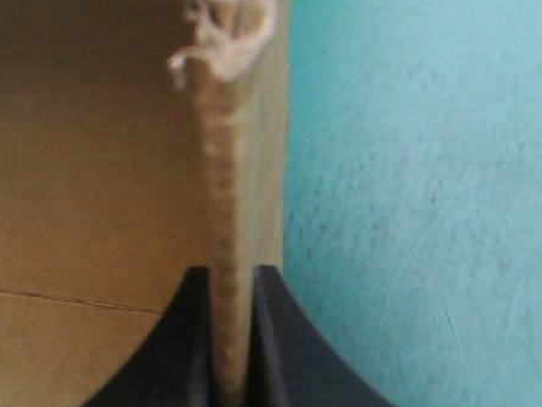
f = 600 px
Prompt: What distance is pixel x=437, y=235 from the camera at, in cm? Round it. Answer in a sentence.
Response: From where the picture was taken, pixel x=437, y=235 is about 28 centimeters away.

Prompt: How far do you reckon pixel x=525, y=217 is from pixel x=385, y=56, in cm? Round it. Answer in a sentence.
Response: The distance of pixel x=525, y=217 from pixel x=385, y=56 is about 11 centimeters.

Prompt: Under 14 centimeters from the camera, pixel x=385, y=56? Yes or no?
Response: No.

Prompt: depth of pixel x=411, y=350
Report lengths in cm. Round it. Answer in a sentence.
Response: The camera is separated from pixel x=411, y=350 by 27 centimeters.

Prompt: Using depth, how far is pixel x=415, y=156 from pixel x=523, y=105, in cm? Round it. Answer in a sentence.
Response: The direct distance between pixel x=415, y=156 and pixel x=523, y=105 works out to 6 centimeters.

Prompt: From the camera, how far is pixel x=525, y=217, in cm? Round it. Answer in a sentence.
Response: The camera sees pixel x=525, y=217 at a depth of 28 centimeters.

